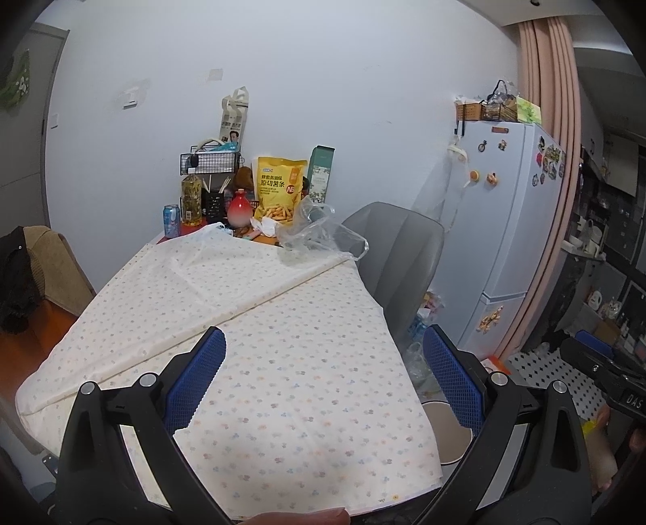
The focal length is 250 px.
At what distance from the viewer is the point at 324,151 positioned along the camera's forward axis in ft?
3.444

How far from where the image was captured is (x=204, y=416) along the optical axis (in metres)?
0.258

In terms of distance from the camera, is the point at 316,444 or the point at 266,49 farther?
the point at 266,49

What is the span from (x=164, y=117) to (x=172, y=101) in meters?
0.085

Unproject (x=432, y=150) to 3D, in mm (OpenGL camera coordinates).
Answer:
(609, 605, -1193)

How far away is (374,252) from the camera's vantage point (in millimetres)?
1012

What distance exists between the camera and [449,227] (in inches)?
46.94

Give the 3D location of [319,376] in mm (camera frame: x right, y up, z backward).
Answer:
(-4, -187, -366)

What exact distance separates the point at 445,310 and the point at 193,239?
1.303 m

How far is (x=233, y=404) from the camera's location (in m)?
0.290

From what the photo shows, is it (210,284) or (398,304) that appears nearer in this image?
(210,284)

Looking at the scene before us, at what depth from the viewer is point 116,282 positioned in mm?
466

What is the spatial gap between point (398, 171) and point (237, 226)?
0.860 meters

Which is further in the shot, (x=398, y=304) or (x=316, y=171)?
(x=316, y=171)

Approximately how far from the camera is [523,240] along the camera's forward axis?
0.886m

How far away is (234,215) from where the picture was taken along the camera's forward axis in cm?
90.0

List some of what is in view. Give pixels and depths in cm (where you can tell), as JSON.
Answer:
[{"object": "yellow snack pouch", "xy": [279, 190], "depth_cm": 93.5}, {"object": "tablecloth", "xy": [283, 364], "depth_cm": 38.0}, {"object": "crumpled clear plastic bag", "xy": [323, 234]}]

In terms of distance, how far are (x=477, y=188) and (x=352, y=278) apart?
0.883 meters
